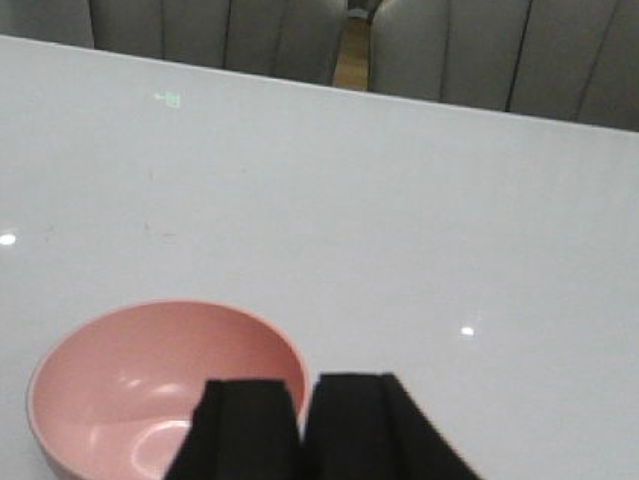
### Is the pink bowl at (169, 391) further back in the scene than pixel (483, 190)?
No.

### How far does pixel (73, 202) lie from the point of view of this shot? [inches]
24 inches from the camera.

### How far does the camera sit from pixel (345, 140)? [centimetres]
Somewhere near 78 centimetres.

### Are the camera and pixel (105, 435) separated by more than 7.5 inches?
Yes.

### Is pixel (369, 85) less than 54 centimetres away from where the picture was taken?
No.

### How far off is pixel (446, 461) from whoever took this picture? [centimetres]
Somewhere near 9 centimetres.

